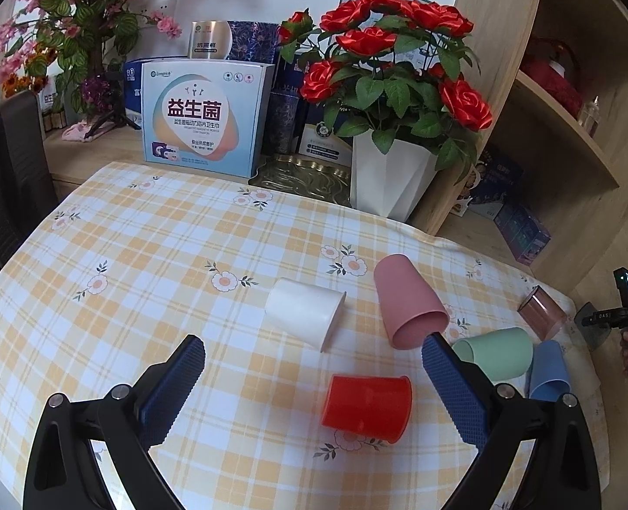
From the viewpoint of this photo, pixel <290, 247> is 372 mm away.
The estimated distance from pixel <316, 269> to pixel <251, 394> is 185 mm.
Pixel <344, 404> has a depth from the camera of 188 mm.
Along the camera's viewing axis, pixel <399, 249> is 421 mm out.
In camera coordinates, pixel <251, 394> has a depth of 219 mm.
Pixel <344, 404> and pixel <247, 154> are 469 mm apart.
